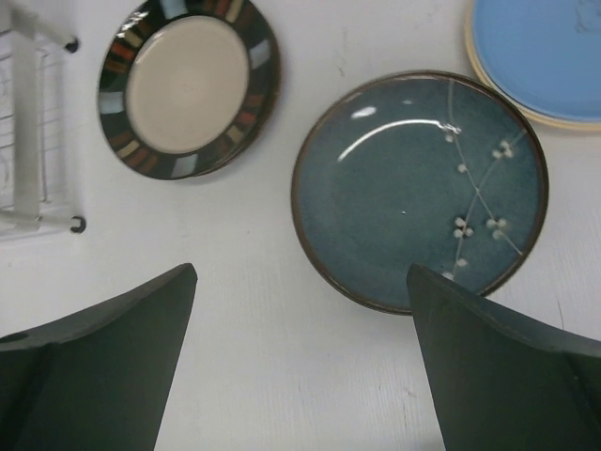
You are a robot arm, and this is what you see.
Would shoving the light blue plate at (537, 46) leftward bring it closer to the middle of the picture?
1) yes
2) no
1
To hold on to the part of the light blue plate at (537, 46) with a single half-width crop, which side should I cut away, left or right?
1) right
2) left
2
